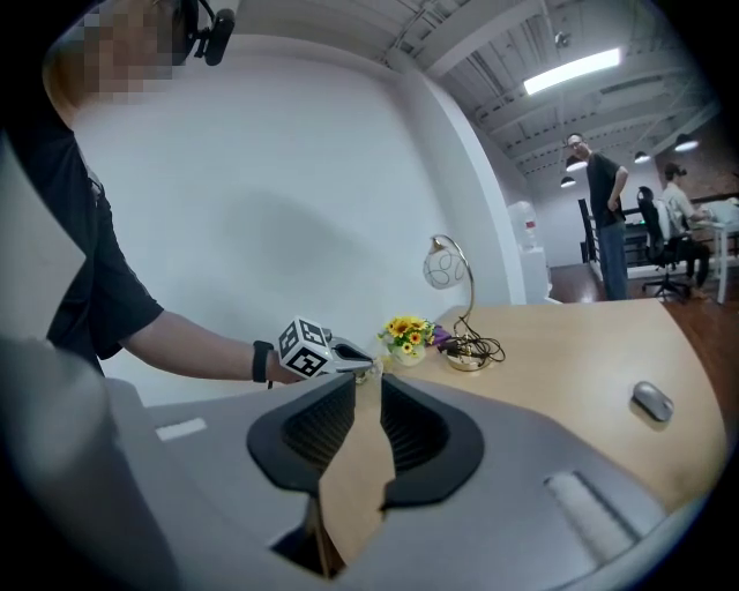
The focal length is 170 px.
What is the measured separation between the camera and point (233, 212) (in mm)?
448

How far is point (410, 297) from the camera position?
806 millimetres

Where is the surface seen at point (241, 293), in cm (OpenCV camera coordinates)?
(-38.6, 0.4, 45.8)

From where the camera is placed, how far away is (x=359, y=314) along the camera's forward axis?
26.07 inches

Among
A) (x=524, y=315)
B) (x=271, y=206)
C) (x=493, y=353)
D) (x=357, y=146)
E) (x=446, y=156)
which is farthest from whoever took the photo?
(x=446, y=156)

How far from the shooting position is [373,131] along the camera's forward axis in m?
0.767

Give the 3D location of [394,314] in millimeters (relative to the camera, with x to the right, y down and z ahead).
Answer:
(105, 96, 748)

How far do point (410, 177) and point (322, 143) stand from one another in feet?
1.673

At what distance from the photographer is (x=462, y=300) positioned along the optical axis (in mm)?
1052

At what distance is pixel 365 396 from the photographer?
492 millimetres

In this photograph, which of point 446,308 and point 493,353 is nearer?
point 493,353

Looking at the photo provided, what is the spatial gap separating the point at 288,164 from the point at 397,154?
2.101ft

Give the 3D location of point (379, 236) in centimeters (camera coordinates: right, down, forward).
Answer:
(3.9, -24.4, 73.4)

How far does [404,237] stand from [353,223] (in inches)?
10.66

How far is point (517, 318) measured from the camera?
0.597m

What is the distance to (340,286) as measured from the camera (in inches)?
24.76

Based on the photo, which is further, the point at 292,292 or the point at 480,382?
the point at 292,292

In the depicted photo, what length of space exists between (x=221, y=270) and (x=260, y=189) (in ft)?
0.991

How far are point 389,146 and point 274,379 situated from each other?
1166 mm

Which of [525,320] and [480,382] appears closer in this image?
[480,382]

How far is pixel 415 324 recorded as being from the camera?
570 millimetres

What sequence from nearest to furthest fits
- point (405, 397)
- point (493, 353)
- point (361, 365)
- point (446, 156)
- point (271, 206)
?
point (405, 397) < point (361, 365) < point (493, 353) < point (271, 206) < point (446, 156)

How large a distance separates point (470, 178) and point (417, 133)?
525 mm
